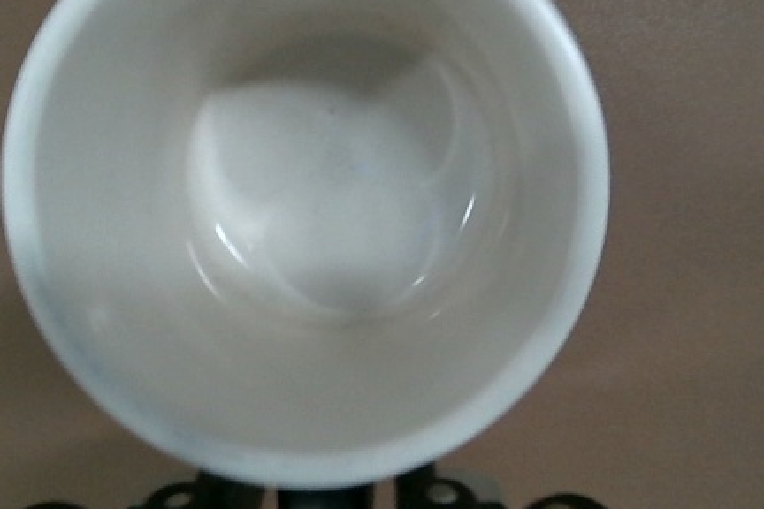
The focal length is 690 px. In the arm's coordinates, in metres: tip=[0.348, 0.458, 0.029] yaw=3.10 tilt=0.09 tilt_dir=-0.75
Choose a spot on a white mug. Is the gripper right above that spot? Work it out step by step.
White mug: at (306, 145)
Where the gripper would land: (327, 437)
Error right in the picture ≈ -0.007 m
Error up in the picture ≈ 0.070 m
Picture right, in the arm's axes = (cos(yaw), sin(yaw)) = (cos(3.10), sin(3.10)) = (-0.999, 0.042)
Picture up, in the arm's axes = (-sin(yaw), cos(yaw)) = (-0.042, -0.999)
Move = error right × picture right + error up × picture up = -0.007 × (-0.999, 0.042) + 0.070 × (-0.042, -0.999) = (0.004, -0.070) m
Target = tip + move = (0.348, 0.458) + (0.004, -0.070) = (0.352, 0.388) m
Length of the move = √(0.004² + (-0.070)²) = 0.070 m
Lined up (within 0.02 m)? 0.070 ≥ 0.02, so no
